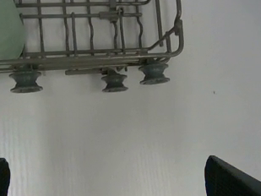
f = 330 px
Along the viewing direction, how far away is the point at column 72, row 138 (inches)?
about 14.9 in
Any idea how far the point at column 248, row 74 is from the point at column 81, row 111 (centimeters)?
about 22.2 cm
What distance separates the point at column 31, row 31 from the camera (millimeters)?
about 379 mm
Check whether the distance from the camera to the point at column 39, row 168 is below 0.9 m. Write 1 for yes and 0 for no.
1
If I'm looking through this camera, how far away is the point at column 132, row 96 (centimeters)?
about 40.0 cm
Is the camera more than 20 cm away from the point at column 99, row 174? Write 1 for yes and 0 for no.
1
